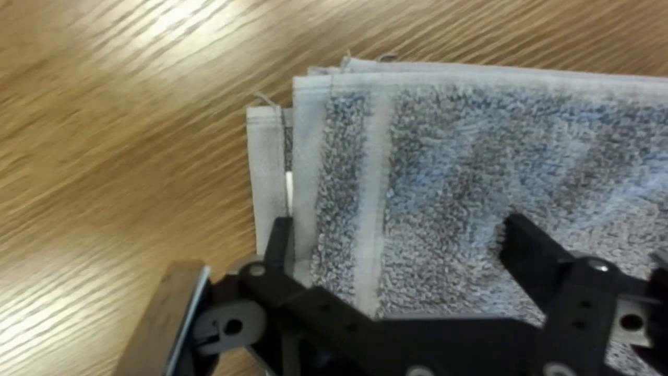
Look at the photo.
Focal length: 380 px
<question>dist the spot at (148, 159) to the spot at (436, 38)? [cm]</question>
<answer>13.1 cm</answer>
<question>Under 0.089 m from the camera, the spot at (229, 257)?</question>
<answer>no</answer>
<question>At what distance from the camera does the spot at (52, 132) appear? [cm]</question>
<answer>16.1 cm</answer>
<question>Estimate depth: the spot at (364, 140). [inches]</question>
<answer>6.0 in</answer>
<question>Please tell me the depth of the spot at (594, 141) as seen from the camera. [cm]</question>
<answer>15.6 cm</answer>
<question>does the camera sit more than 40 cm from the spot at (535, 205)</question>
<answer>no</answer>
